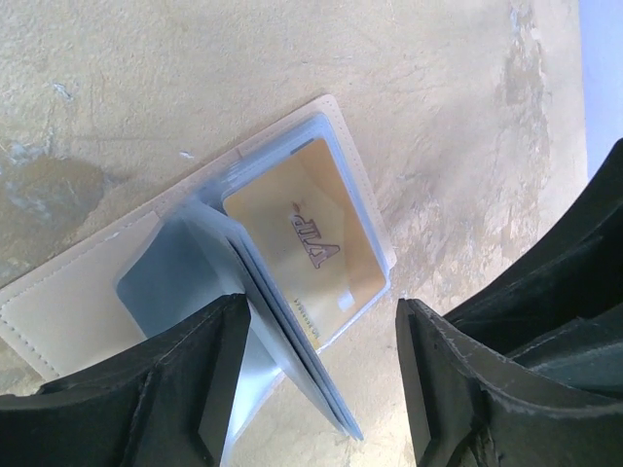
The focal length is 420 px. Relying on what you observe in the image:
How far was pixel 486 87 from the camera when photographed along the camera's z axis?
30.5cm

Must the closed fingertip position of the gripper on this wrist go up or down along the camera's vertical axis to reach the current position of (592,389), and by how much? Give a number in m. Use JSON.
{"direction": "down", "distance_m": 0.025}

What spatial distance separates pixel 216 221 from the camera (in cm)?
15.6

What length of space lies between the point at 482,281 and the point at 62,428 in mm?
324

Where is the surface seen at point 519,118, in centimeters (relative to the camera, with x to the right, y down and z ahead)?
(17.8, -9.9, 34.5)

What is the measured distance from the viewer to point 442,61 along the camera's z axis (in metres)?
0.267

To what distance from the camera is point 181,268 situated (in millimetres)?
167

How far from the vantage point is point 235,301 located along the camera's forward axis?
0.445 feet

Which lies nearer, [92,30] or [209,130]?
[92,30]

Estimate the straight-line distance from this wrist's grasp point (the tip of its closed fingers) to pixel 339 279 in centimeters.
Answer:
5.3

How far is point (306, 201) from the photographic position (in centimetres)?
18.3

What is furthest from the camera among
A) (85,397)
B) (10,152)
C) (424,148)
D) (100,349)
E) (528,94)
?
(528,94)

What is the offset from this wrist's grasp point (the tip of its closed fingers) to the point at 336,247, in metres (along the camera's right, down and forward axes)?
(0.008, -0.019, 0.048)

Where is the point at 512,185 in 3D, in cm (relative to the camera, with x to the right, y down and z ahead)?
(17.3, -4.2, 34.7)

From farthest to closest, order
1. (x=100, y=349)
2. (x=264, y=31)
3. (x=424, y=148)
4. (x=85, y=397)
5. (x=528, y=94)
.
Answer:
1. (x=528, y=94)
2. (x=424, y=148)
3. (x=264, y=31)
4. (x=100, y=349)
5. (x=85, y=397)

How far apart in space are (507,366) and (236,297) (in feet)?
0.284

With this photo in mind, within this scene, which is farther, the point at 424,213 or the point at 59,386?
the point at 424,213

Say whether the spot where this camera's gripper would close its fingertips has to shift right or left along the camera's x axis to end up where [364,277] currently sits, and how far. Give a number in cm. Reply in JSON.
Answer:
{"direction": "right", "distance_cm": 2.3}

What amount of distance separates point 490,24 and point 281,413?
0.301 meters

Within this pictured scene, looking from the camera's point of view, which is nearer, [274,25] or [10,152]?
[10,152]

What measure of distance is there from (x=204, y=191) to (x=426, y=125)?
15.9 centimetres

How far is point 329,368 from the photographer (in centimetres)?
22.7

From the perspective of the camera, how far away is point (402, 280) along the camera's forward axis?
0.262 m

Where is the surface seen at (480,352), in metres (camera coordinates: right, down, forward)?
(0.038, 0.026, 0.090)

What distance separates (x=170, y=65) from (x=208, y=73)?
1.5 centimetres

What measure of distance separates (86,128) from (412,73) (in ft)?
0.598

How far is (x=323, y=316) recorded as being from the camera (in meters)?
0.199
